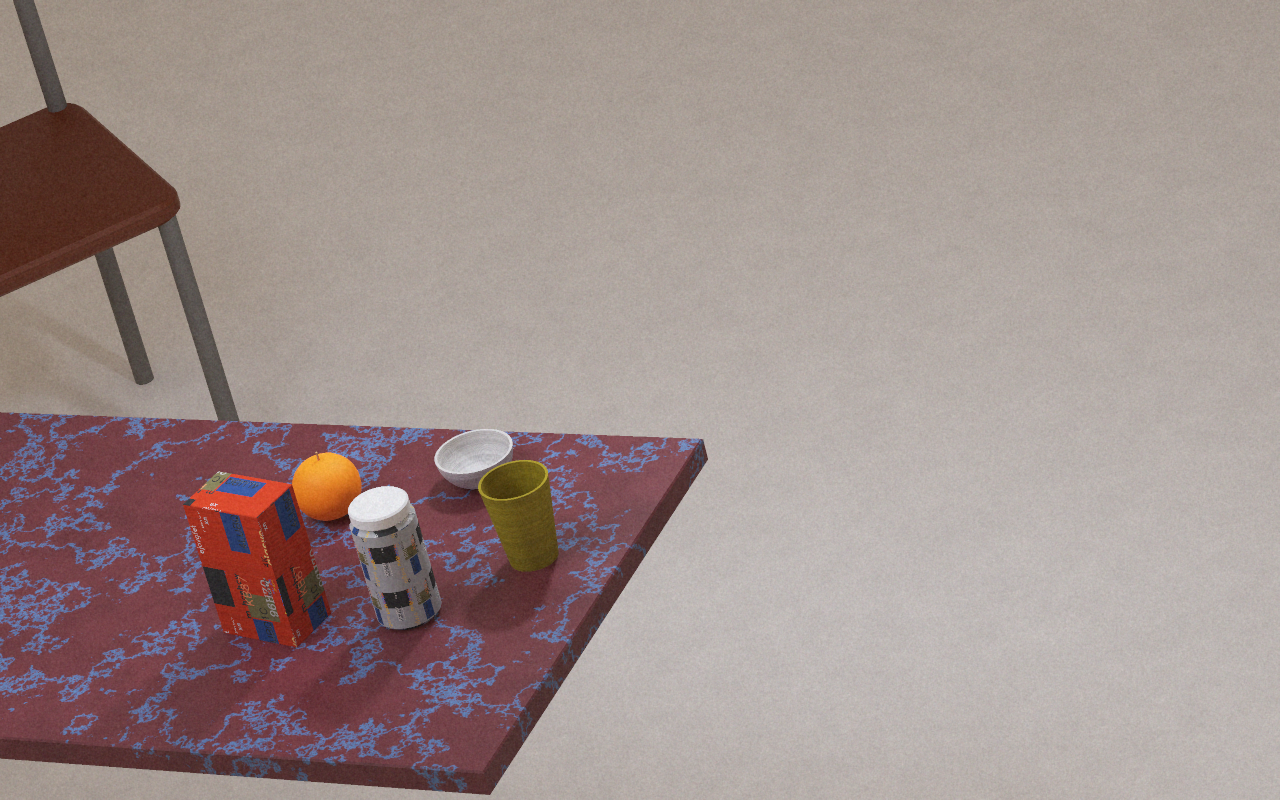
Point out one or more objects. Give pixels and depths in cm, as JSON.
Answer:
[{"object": "bowl", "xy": [473, 456], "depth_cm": 527.1}, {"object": "jar", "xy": [394, 558], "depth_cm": 497.8}]

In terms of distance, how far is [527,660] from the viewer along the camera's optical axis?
493.3 centimetres

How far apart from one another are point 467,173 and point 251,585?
244.4cm

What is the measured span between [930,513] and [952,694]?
0.413m

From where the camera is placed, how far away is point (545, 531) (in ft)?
16.575

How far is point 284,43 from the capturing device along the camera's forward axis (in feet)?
26.019

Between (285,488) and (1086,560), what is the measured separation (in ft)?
4.902

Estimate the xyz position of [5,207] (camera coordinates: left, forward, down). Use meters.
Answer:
(0.866, 6.626, -0.263)

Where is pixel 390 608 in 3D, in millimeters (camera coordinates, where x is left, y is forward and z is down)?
(257, 5011, 215)

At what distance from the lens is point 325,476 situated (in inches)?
204.89

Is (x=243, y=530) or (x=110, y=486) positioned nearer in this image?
(x=243, y=530)

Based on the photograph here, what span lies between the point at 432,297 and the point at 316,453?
6.243 ft

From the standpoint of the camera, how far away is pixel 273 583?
5008mm

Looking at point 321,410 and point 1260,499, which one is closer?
point 1260,499

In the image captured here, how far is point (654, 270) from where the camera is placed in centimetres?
703.1

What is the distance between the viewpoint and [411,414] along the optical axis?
683.6 cm

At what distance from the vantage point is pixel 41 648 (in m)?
5.155

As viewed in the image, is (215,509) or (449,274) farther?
(449,274)
